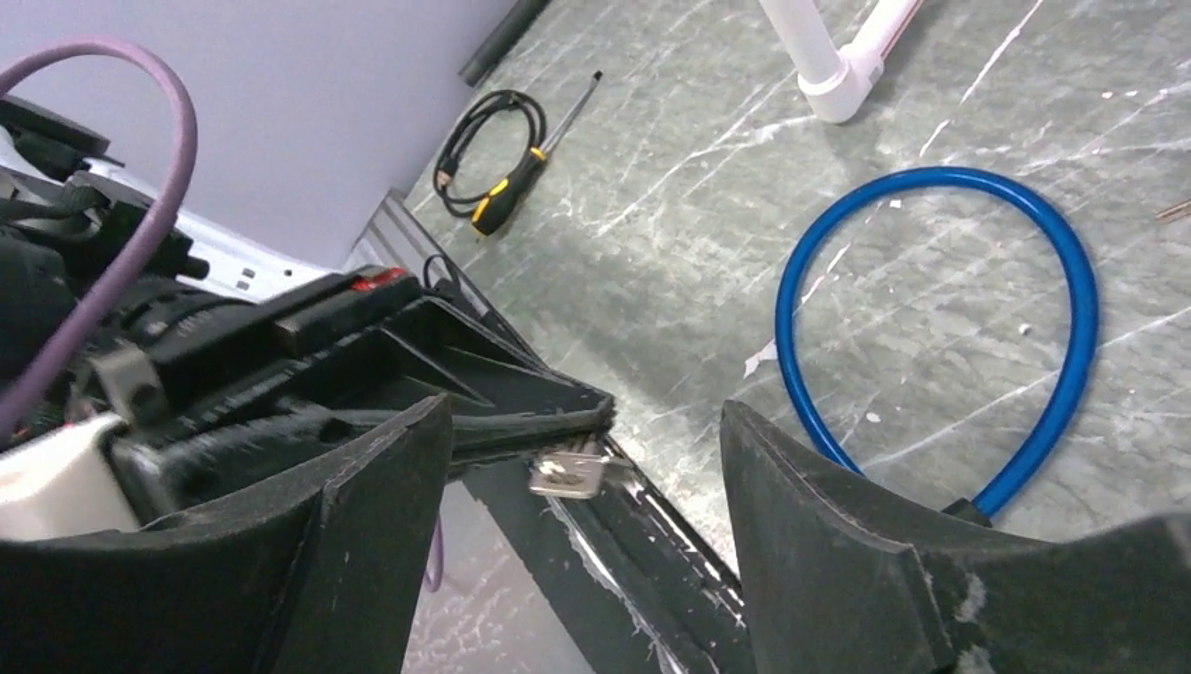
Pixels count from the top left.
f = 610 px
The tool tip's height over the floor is 28 centimetres.
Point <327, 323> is 30 centimetres above the floor.
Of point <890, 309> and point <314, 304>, point <314, 304> is higher.
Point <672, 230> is 0 centimetres above the floor.
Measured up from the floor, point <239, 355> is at 32 centimetres.
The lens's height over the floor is 39 centimetres.
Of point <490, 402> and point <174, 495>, point <490, 402> is lower.
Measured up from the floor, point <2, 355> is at 36 centimetres.
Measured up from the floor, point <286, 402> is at 31 centimetres.
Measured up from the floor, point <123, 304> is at 33 centimetres.
